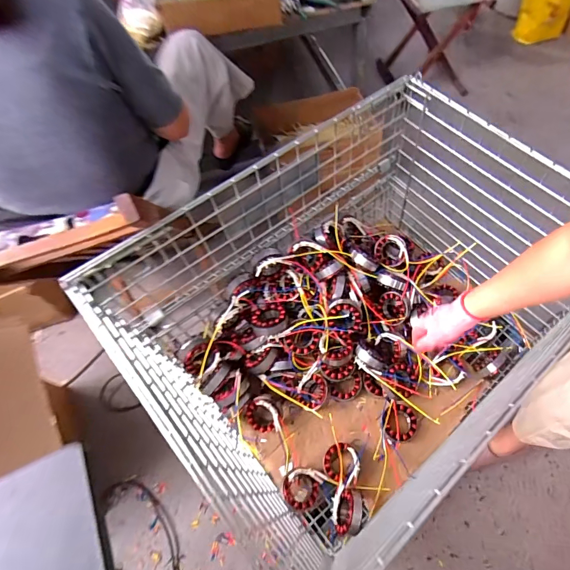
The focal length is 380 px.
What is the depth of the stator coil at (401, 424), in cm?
92.3
